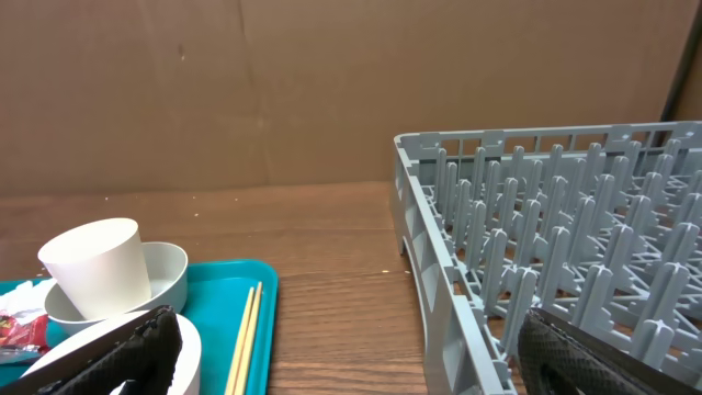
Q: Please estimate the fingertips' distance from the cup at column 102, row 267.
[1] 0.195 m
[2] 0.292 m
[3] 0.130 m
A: 2
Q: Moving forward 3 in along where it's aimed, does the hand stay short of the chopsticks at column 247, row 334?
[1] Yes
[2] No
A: 1
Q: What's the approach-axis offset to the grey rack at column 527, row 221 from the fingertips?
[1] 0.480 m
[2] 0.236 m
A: 2
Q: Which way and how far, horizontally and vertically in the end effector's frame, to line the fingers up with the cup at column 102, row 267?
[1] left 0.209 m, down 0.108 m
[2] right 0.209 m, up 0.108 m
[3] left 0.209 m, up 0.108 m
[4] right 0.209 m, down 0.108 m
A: 1
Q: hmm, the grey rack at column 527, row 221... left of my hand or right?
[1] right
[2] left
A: 1
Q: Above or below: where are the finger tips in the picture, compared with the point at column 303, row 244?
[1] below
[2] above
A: 1
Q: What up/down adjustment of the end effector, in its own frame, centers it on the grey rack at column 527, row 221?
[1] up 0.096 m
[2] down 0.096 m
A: 2
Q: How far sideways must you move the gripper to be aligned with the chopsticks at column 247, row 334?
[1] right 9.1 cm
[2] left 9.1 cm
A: 2
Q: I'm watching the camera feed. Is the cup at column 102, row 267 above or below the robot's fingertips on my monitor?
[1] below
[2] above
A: 2
